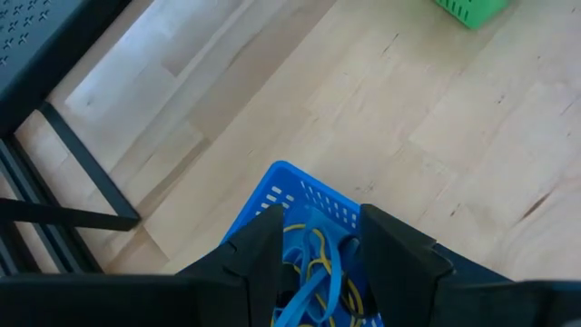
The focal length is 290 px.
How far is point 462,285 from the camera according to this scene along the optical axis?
0.172 feet

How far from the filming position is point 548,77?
224 millimetres

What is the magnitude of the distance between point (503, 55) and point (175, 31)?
335mm

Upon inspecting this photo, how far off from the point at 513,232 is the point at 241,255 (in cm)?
21.8

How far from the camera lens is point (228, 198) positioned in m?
0.269

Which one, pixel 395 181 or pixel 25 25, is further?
pixel 25 25

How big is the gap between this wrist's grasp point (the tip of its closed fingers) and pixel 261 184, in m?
0.097

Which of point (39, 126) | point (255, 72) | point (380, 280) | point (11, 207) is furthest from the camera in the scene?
point (39, 126)

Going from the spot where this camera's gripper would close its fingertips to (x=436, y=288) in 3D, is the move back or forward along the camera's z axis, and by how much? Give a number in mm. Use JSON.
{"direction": "back", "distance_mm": 51}

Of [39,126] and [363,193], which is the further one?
[39,126]

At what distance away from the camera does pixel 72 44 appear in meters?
0.369

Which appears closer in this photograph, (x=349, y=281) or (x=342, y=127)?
(x=349, y=281)

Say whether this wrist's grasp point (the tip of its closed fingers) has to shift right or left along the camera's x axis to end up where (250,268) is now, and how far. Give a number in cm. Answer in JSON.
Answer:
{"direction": "left", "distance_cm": 1.9}

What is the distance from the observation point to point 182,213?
0.277 m

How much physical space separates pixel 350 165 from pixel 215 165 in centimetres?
12.7

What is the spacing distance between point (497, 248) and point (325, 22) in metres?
0.246

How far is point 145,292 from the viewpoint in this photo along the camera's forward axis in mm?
35

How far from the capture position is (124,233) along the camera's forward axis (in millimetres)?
288

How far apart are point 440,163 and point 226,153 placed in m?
0.187

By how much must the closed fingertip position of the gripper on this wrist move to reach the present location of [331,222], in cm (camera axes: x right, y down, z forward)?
(2.1, 2.6, 12.7)

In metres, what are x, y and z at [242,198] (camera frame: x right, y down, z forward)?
(-0.045, 0.029, 0.265)

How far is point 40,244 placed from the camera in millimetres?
307

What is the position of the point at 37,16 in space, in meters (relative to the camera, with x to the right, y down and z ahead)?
(-0.326, -0.191, 0.372)

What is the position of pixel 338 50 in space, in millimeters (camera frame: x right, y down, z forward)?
(43, -110, 279)

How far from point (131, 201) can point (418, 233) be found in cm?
29.5

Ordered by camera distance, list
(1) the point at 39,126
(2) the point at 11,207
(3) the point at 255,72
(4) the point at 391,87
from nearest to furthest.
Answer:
(2) the point at 11,207
(4) the point at 391,87
(3) the point at 255,72
(1) the point at 39,126

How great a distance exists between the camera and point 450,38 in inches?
9.95
